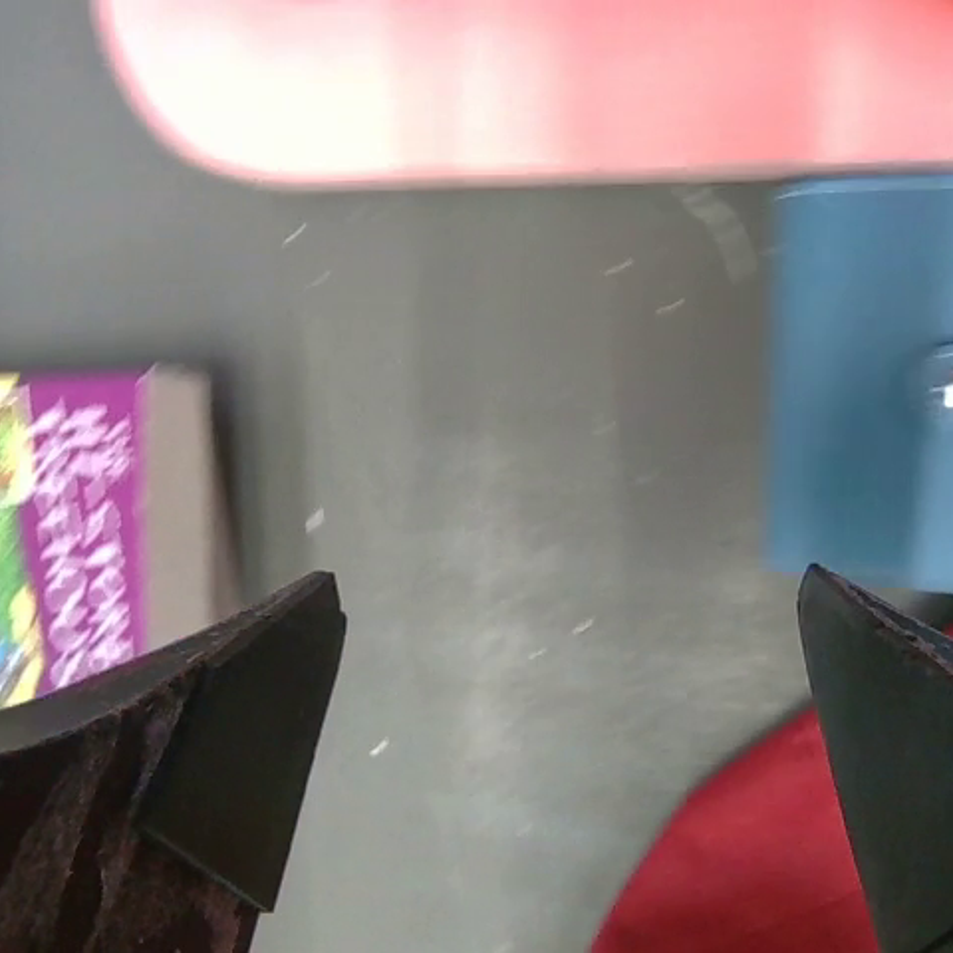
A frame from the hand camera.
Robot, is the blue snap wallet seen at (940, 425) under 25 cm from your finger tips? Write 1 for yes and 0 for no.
1

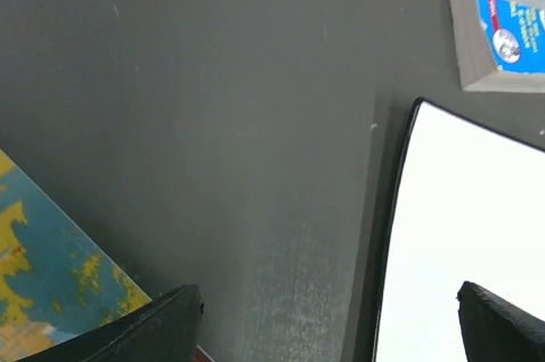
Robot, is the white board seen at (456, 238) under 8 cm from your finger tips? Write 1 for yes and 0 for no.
0

